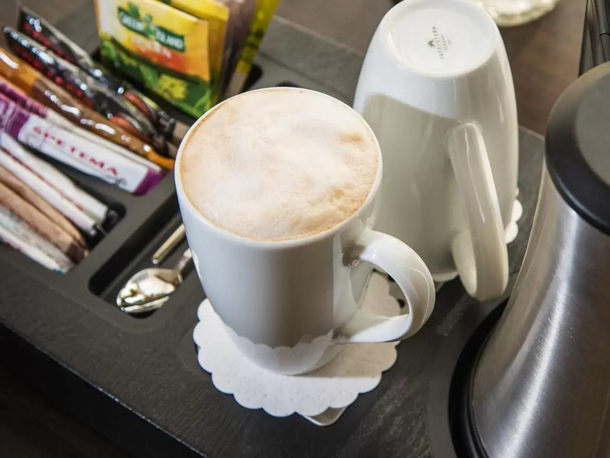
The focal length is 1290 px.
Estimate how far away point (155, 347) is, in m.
0.589
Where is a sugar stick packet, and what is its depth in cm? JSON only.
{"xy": [63, 104], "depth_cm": 66.5}
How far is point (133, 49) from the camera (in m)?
0.689
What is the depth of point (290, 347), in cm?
55.3
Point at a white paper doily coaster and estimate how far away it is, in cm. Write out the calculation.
Location: (300, 387)
Edges: (205, 370), (396, 355)
Size in the image = √((396 - 205)² + (370 - 355)²) = 192 px
Physical size ≈ 8.5 cm
Distance = focal length × physical size / size in the image = 1290 × 8.5 / 192 = 57.1 cm
